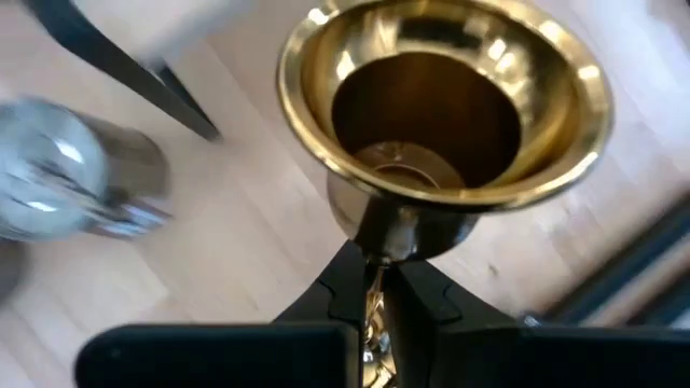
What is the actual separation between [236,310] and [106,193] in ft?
0.46

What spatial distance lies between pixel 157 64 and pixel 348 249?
26.2 centimetres

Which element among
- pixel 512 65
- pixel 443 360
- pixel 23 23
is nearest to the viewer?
pixel 443 360

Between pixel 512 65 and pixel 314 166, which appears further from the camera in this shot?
pixel 314 166

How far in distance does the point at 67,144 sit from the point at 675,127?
48.1 centimetres

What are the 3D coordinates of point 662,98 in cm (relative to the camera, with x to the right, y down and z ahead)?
(29.7, -8.7, 32.2)

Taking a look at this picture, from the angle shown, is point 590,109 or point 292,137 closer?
point 590,109

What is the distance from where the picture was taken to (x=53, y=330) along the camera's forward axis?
0.872 ft

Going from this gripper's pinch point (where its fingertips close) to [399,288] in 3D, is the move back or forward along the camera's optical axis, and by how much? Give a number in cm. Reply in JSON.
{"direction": "back", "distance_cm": 2.9}

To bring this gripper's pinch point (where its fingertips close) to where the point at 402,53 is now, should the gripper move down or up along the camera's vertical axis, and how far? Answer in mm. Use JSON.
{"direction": "up", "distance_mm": 52}

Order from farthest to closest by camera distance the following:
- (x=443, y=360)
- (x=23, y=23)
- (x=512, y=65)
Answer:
(x=23, y=23) → (x=512, y=65) → (x=443, y=360)

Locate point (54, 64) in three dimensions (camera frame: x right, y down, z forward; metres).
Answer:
(-0.222, -0.099, 0.267)

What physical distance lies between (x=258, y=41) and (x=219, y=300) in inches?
8.34

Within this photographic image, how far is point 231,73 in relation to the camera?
0.28m

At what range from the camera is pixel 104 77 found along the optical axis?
0.27 m

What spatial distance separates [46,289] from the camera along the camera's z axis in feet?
0.87

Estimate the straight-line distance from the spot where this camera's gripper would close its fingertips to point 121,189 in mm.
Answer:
162

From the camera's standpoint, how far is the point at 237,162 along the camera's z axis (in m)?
0.28

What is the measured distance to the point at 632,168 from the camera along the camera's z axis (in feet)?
1.04

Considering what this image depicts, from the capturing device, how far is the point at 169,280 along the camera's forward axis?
27.5 centimetres

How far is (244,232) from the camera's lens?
282 mm

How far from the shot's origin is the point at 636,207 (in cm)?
31.8

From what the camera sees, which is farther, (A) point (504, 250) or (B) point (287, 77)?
(A) point (504, 250)

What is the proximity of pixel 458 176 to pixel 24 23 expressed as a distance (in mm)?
347

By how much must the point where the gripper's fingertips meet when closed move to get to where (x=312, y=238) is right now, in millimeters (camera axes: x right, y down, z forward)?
(-36, 20, 179)

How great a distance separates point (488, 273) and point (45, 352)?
36.0 centimetres

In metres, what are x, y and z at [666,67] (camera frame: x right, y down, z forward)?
(0.301, -0.116, 0.322)
